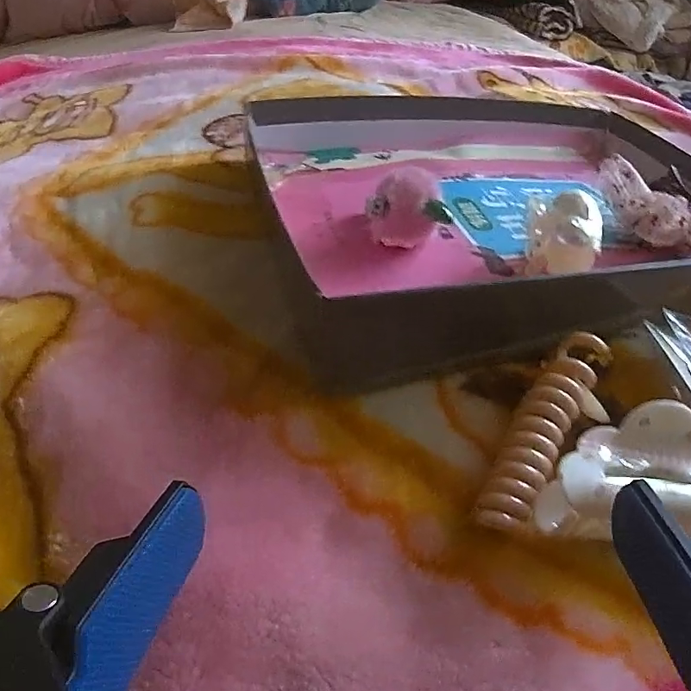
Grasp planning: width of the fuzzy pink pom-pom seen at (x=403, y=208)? 0.035 m.
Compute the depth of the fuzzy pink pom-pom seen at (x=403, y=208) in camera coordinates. 0.229 m.
